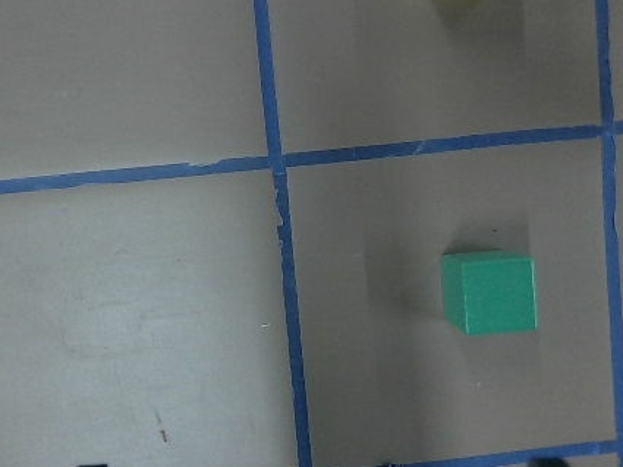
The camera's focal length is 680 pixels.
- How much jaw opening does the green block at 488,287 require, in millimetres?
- Something like 60 millimetres.
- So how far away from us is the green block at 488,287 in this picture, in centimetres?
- 44.8 centimetres or so.
